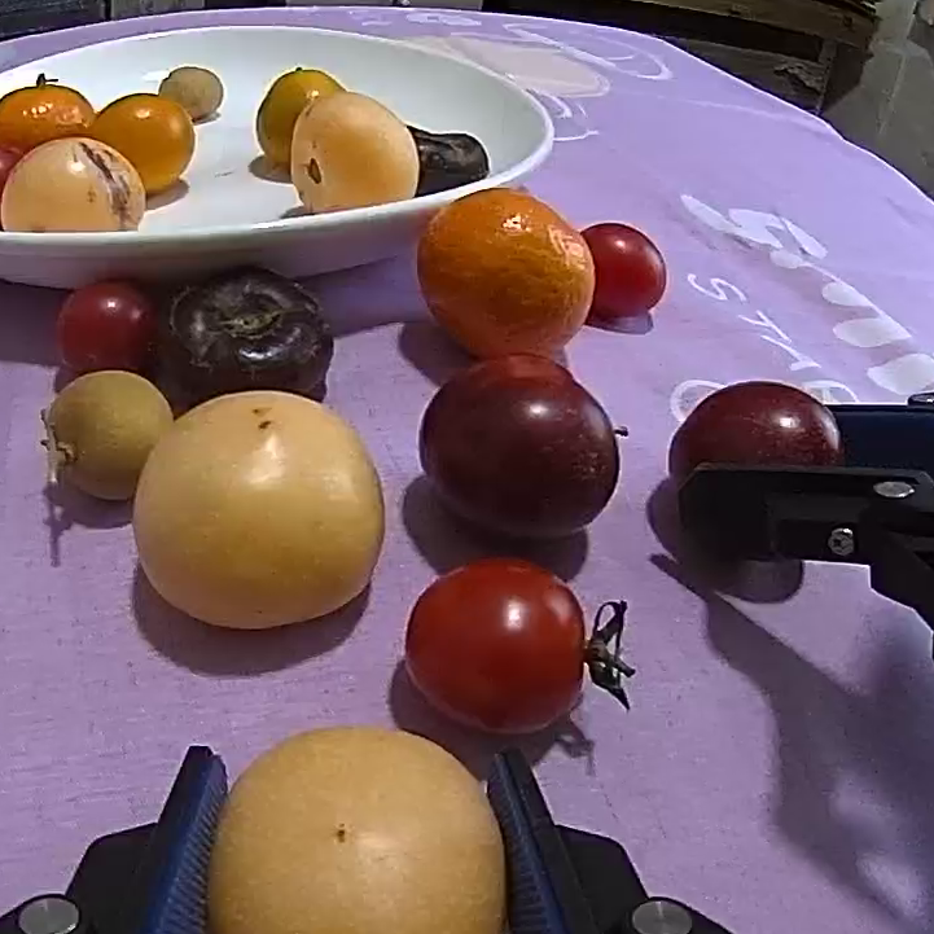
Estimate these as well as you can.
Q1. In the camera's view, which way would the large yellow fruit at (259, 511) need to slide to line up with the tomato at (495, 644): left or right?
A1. right

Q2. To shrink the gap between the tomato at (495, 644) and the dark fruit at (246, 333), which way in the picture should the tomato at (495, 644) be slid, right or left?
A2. left

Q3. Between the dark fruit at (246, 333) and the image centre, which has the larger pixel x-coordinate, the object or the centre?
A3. the centre

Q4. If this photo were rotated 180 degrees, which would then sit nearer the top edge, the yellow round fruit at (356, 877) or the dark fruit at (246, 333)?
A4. the yellow round fruit

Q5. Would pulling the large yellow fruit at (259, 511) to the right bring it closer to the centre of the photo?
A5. yes

